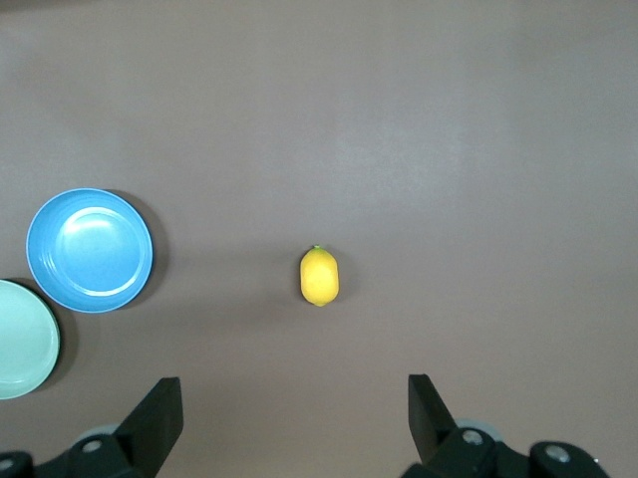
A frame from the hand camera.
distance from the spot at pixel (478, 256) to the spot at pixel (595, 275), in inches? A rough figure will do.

About 8 inches

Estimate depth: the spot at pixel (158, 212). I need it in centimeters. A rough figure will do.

About 62 centimeters

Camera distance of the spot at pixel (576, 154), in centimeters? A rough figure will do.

About 60 centimeters

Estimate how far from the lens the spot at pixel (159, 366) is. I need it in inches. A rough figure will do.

About 25 inches

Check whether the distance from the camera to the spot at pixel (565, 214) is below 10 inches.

No

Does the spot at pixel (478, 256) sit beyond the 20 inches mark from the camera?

Yes

